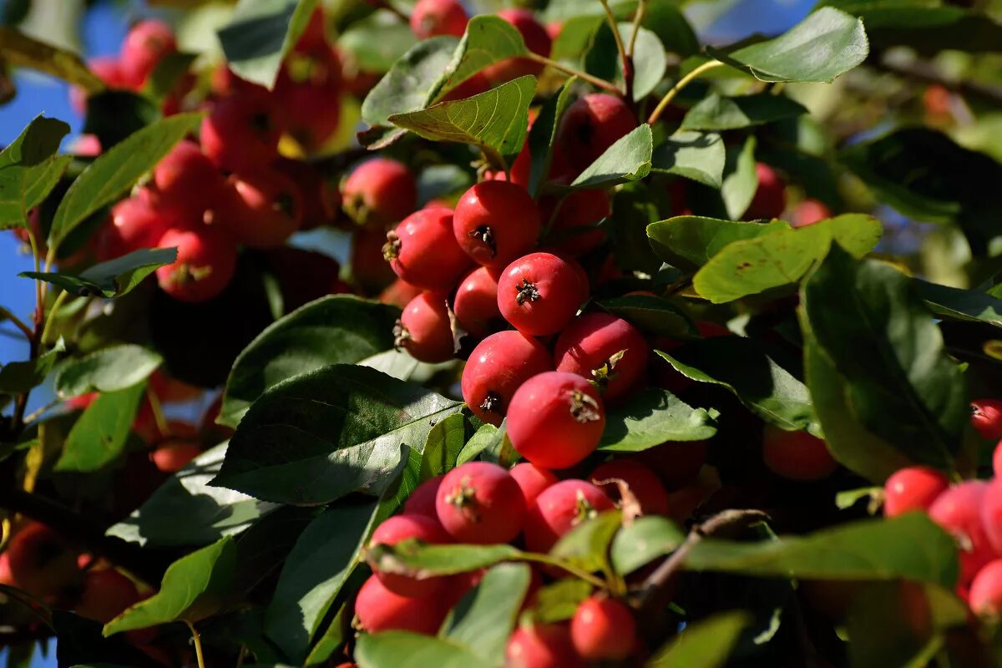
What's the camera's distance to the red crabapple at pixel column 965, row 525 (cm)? 28 centimeters
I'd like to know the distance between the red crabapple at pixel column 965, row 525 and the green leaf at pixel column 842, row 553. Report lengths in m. 0.03 meters
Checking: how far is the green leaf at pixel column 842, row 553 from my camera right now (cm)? 26 centimeters
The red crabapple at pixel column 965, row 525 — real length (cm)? 2 centimeters
